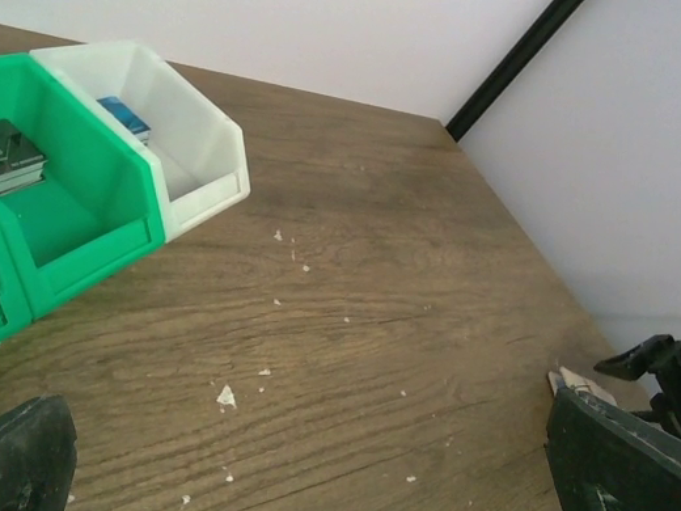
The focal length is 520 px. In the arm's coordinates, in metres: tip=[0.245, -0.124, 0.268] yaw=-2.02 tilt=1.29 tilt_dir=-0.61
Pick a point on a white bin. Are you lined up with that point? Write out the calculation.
White bin: pixel (193, 153)
Where the gripper would land if lowered straight down: below the image
Gap right in the image: about -0.008 m
Gap up in the image: about 0.385 m
Image right, in the arm's axes = (cos(yaw), sin(yaw)) = (cos(-2.02), sin(-2.02)) = (-0.434, -0.901)
Image up, in the arm's axes = (-sin(yaw), cos(yaw)) = (0.901, -0.434)
Move = gap right * image right + gap up * image up = -0.008 * (-0.434, -0.901) + 0.385 * (0.901, -0.434) = (0.350, -0.160) m
New position = tip + move = (0.245, -0.124) + (0.350, -0.160) = (0.595, -0.284) m
Distance to move = sqrt(0.350^2 + (-0.160)^2) = 0.385 m
Lined up (within 0.02 m)? 0.385 >= 0.02, so no
